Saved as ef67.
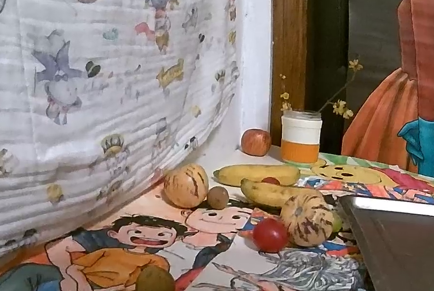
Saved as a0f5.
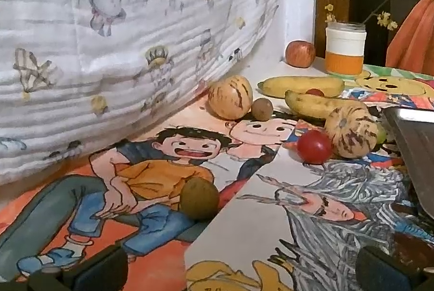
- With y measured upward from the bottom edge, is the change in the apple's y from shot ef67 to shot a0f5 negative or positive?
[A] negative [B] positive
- B
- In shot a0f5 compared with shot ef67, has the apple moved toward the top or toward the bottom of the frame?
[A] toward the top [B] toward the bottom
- A
